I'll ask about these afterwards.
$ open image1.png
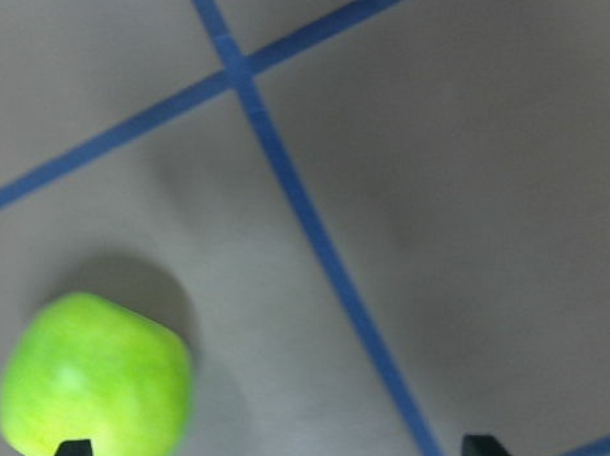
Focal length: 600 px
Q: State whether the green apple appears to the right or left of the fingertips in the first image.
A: Left
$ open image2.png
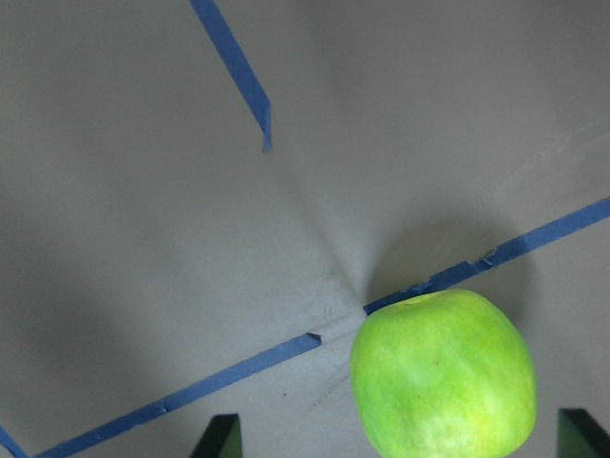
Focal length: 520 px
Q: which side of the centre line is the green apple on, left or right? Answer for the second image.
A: Right
